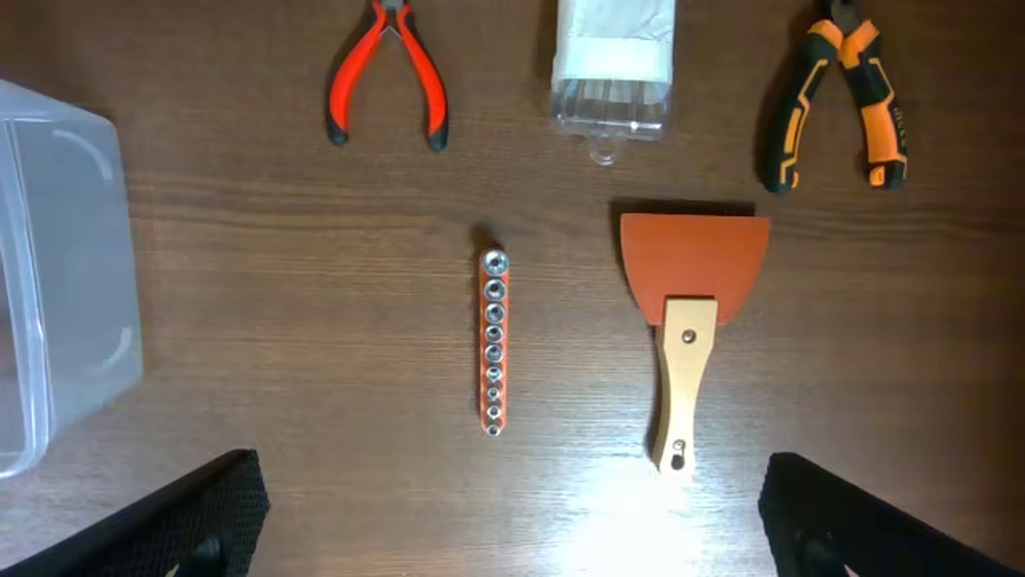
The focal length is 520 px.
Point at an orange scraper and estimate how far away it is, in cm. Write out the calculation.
Location: (692, 255)
Endpoints: (686, 484), (694, 217)
Size in pixels = sqrt((694 - 686)^2 + (484 - 217)^2) = 267 px
True size ≈ 18.3 cm
Depth = focal length * true size / size in pixels = 520 * 18.3 / 267 = 35.6 cm
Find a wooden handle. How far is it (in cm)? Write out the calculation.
Location: (689, 326)
Endpoints: (668, 476), (690, 298)
Size in pixels = sqrt((690 - 668)^2 + (476 - 298)^2) = 179 px
True size ≈ 12.3 cm
Depth = focal length * true size / size in pixels = 520 * 12.3 / 179 = 35.7 cm
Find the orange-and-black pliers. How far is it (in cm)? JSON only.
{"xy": [401, 24], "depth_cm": 29.7}
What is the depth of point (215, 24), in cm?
30.1
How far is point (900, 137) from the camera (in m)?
0.32
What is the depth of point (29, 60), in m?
0.30
